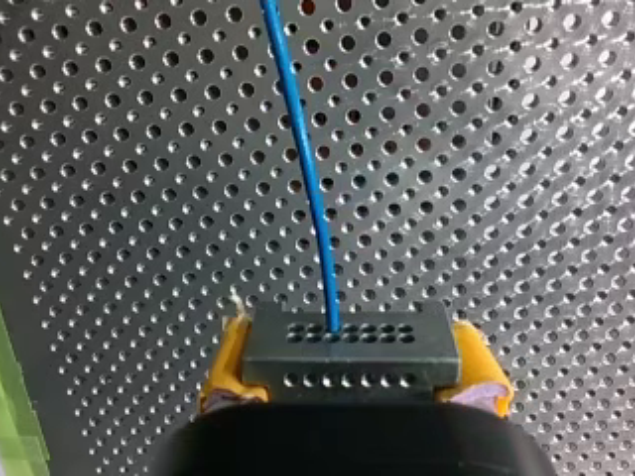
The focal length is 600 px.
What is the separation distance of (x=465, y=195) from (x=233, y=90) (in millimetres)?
152

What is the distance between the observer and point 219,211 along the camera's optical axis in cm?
38.4

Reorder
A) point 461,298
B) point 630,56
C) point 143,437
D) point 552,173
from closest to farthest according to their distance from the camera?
point 630,56, point 552,173, point 461,298, point 143,437

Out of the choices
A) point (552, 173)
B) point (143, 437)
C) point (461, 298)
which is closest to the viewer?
point (552, 173)

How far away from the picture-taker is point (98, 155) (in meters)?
0.376

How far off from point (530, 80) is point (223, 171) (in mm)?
187

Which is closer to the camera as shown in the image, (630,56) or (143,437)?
(630,56)

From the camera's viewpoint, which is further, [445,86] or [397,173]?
[397,173]

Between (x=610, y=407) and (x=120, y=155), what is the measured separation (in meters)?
0.377

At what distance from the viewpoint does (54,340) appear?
1.443 feet

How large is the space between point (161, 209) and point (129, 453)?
217 mm

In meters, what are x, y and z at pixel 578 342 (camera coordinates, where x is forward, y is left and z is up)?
(0.400, -0.178, -0.071)

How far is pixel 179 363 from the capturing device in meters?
0.439

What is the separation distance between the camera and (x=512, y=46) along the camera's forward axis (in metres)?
0.330

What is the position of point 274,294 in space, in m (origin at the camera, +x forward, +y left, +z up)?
(0.407, 0.029, -0.039)

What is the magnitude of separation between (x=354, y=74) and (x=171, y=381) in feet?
0.854

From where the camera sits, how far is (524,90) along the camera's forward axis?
0.335 meters

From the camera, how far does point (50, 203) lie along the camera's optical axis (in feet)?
1.302

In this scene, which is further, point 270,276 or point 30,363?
point 30,363

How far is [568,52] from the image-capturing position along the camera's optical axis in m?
0.325

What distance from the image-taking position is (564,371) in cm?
41.6

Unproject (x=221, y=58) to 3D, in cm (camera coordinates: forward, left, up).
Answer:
(34.4, 5.4, 10.1)

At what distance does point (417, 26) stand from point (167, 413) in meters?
0.330
